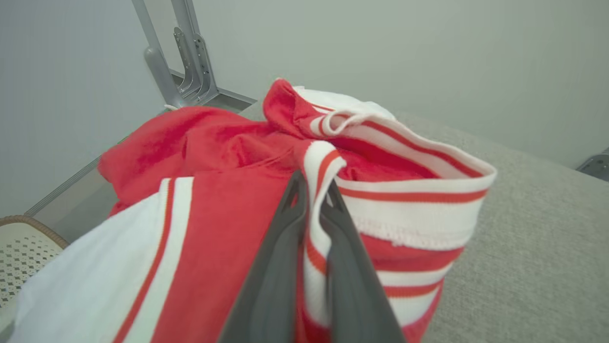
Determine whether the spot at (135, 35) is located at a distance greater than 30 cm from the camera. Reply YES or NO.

YES

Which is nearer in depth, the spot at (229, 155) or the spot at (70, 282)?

Should be the spot at (70, 282).

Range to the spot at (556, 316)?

I'd say 12.7 cm.

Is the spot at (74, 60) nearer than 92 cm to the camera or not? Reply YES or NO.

YES

